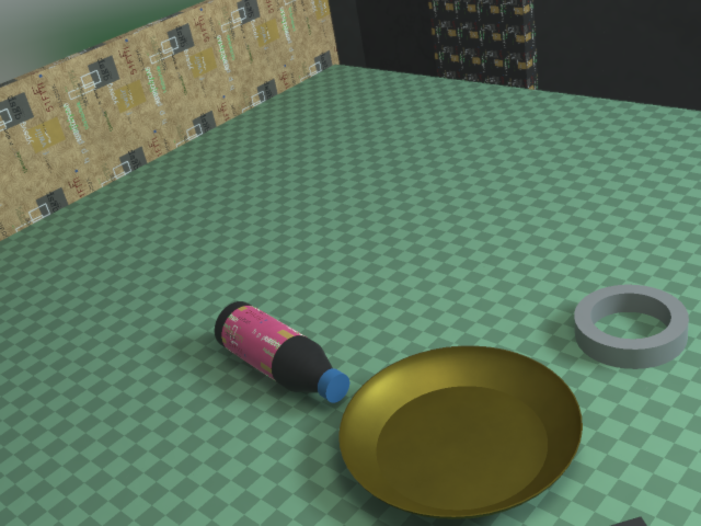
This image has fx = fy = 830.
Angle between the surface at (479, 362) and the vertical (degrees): 47°
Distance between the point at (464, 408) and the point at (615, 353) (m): 0.15 m
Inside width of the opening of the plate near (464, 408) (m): 0.21 m
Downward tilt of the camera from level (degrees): 31°
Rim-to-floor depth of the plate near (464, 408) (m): 0.03 m
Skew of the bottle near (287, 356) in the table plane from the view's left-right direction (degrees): 48°
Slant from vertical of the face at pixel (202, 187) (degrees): 90°
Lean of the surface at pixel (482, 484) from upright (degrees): 90°
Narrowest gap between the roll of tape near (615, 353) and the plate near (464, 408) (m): 0.06 m
